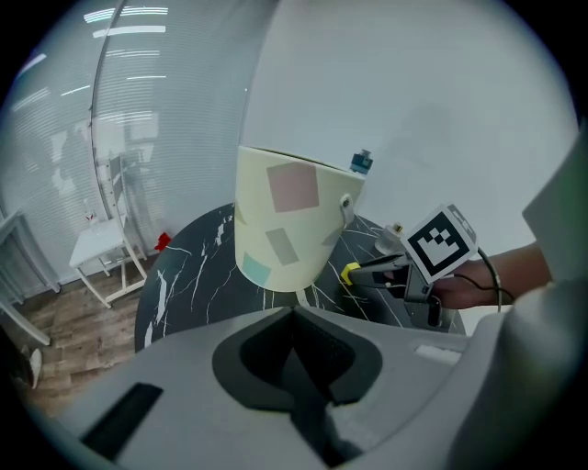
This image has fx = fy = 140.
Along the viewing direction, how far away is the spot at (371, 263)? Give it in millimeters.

239 millimeters.

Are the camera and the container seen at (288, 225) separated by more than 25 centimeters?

No.

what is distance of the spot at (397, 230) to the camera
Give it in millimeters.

355 millimeters.

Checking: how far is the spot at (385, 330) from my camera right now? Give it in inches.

2.2 inches.

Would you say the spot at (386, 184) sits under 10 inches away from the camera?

No.

